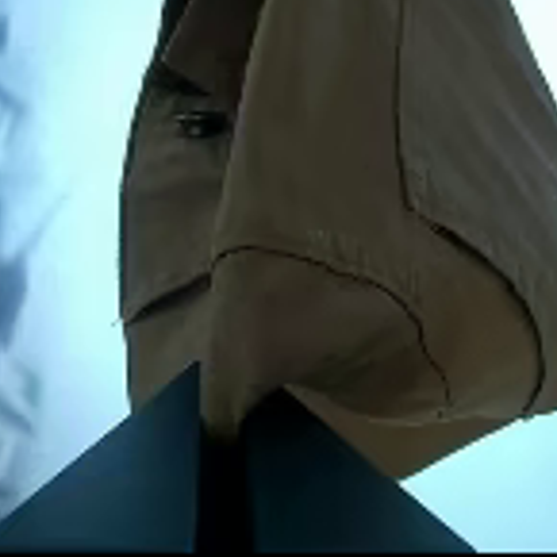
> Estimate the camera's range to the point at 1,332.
About 463 millimeters
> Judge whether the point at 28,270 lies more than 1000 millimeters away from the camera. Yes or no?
No
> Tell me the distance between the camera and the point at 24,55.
About 429 millimeters
